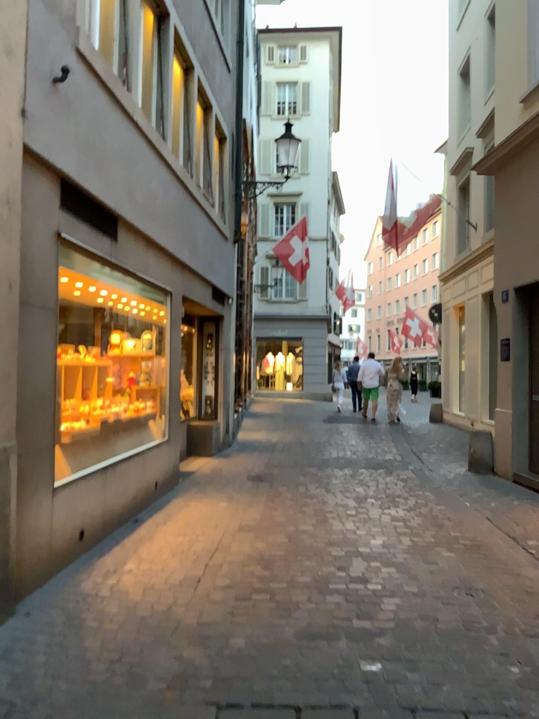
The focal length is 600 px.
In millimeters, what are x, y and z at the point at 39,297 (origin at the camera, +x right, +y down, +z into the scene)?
(-1271, -299, 3334)

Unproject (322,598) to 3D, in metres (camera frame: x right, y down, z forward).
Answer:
(0.32, 1.46, 3.55)

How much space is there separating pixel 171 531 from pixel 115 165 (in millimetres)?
2922

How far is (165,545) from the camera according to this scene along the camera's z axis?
447 cm

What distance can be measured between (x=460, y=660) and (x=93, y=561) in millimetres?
2391

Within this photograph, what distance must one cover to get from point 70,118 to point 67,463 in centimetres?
231

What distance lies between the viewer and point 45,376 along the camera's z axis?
3361 mm

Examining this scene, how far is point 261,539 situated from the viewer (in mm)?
4715

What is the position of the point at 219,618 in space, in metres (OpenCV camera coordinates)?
(-0.27, 1.45, 3.27)

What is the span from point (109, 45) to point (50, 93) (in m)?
1.22

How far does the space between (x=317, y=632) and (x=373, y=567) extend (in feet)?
3.55

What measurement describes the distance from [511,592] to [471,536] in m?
1.14

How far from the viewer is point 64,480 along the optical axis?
3955 mm

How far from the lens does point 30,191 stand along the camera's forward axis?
3311 mm

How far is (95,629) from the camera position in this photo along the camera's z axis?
3055 millimetres

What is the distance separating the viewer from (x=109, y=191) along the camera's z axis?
4594 millimetres

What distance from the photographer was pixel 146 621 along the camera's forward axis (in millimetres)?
3203

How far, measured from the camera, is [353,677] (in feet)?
8.69
